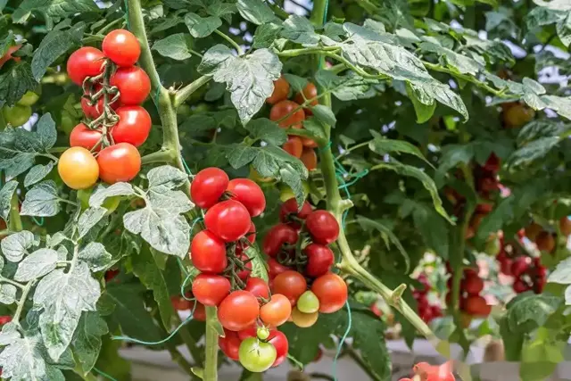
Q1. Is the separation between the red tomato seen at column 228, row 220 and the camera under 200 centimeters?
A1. yes

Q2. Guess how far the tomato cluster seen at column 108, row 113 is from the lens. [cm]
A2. 82.4 centimeters

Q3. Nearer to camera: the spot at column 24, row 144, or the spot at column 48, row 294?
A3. the spot at column 48, row 294

